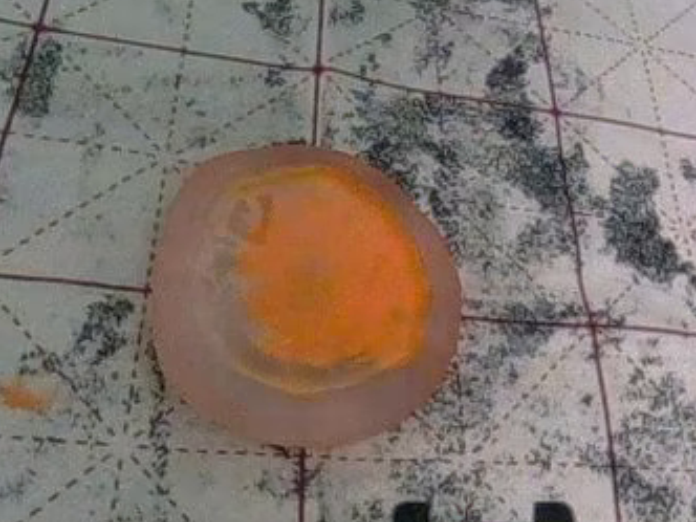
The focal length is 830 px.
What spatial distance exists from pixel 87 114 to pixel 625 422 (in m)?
0.207

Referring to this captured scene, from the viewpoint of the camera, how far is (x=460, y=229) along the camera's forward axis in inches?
11.63

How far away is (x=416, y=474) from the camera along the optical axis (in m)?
0.245

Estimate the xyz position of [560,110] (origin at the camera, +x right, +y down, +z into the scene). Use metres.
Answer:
(0.089, -0.063, 0.336)

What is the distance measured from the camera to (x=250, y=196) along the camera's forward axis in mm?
270

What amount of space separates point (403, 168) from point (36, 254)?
0.126 meters

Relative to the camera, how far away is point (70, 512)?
8.79 inches

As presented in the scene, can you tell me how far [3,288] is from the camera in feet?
0.828

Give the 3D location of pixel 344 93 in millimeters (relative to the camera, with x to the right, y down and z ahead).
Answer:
(0, -64, 316)

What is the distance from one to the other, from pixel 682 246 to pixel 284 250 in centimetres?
15.9

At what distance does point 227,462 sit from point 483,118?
0.549 ft

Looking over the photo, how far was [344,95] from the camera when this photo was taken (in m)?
0.315

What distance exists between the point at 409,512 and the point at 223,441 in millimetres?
93

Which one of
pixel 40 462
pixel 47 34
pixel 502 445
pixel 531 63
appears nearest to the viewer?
pixel 40 462

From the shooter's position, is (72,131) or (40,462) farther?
(72,131)

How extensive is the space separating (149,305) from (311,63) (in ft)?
0.386

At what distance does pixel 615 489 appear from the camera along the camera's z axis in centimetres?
25.3

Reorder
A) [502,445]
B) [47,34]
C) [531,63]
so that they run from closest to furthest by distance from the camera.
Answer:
[502,445], [47,34], [531,63]

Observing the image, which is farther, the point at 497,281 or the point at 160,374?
the point at 497,281

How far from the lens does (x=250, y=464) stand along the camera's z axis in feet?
0.781

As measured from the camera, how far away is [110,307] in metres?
0.256

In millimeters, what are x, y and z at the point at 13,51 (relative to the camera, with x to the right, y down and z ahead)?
(-113, -72, 296)

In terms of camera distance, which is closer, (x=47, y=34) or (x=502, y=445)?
(x=502, y=445)
